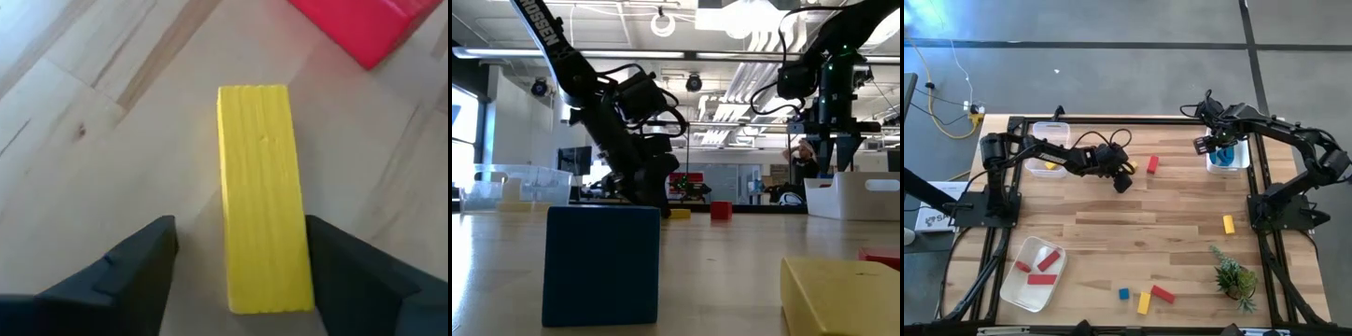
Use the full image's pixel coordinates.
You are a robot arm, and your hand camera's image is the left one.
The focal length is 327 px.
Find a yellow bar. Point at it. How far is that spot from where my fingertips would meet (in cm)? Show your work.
Where the fingertips would meet: pixel (243, 232), depth ≈ 11.0 cm
Yellow bar: pixel (263, 194), depth ≈ 9.2 cm
Ahead = object depth - fingertip depth = 9.2 - 11.0 = -1.8 cm
Right of the fingertips ≈ 0.4 cm
Down from the fingertips ≈ -1.4 cm
Straight-line distance = √(ahead² + right² + down²) = √((-1.8)² + 0.4² + (-1.4)²) = 2.3 cm
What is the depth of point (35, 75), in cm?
11.7
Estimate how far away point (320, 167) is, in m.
0.11
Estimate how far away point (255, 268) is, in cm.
8.7
